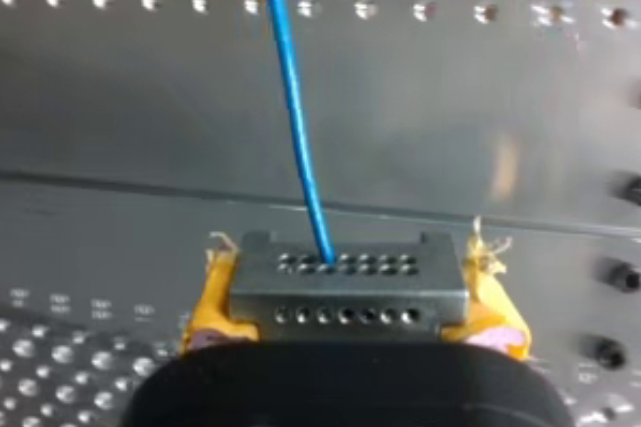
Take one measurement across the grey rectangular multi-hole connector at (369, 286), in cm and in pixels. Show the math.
Physical size ≈ 4.2 cm
Endpoints: (232, 286), (464, 286)
Apparent size = 464 - 232 = 232 px
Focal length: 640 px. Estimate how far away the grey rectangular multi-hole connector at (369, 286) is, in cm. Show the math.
Depth = focal length * physical size / apparent size = 640 * 4.2 / 232 = 11.6 cm
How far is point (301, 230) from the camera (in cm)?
24.8
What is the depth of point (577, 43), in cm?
20.9
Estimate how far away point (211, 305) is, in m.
0.123
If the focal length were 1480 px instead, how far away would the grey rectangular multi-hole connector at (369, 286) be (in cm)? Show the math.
Depth = focal length * physical size / apparent size = 1480 * 4.2 / 232 = 26.8 cm
